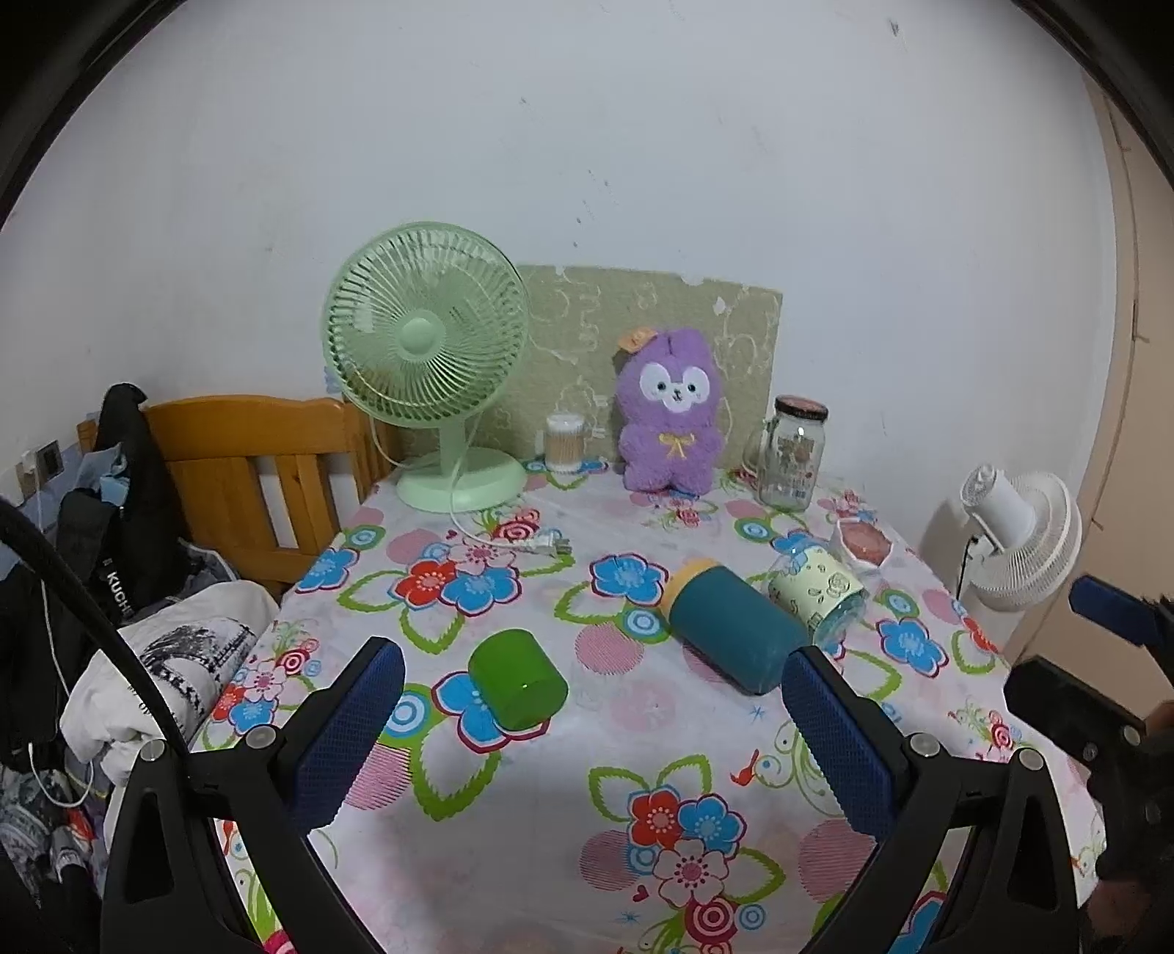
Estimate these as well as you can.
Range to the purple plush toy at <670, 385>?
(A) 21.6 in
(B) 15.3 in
(A) 21.6 in
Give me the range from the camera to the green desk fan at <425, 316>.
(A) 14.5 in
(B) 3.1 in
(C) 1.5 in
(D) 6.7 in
(A) 14.5 in
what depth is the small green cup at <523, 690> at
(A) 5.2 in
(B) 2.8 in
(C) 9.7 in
(C) 9.7 in
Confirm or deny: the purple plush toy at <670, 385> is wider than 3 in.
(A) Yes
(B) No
(A) Yes
